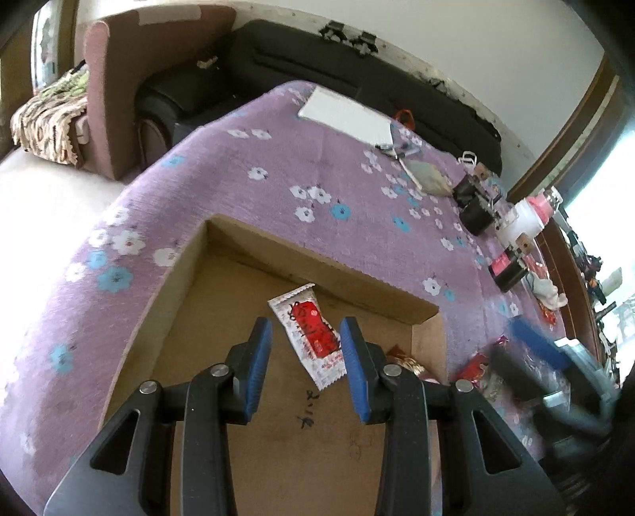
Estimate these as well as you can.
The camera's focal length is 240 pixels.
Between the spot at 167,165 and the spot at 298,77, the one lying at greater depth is the spot at 298,77.
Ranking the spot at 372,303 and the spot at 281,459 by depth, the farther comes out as the spot at 372,303.
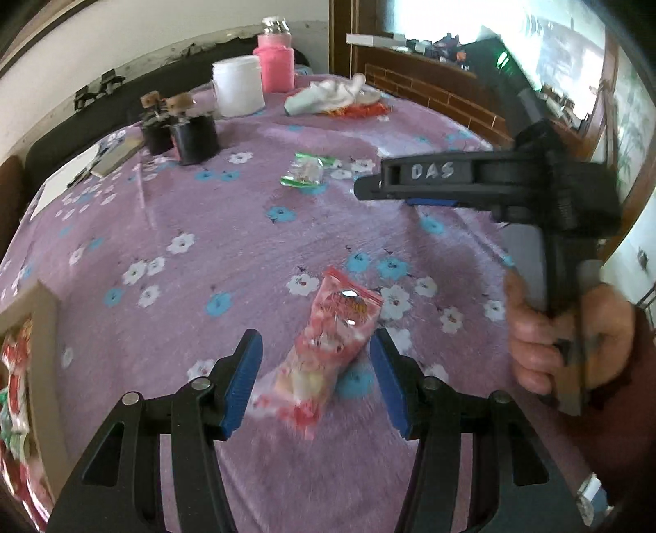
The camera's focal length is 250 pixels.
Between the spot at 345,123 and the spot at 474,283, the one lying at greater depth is the spot at 345,123.
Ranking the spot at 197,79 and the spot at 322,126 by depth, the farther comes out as the spot at 197,79.
